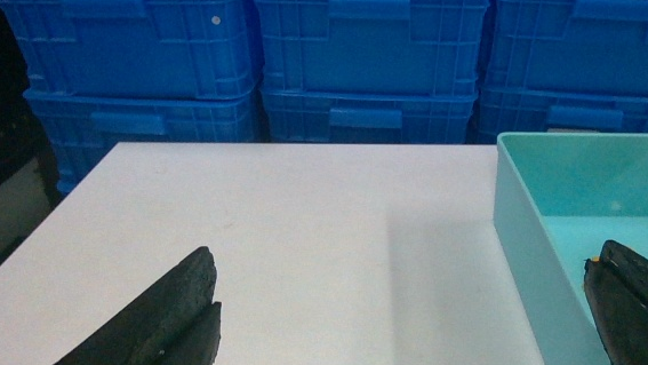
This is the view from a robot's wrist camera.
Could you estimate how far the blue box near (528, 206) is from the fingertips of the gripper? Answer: Around 11.2 inches.
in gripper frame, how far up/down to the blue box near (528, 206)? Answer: 5.9 inches down.
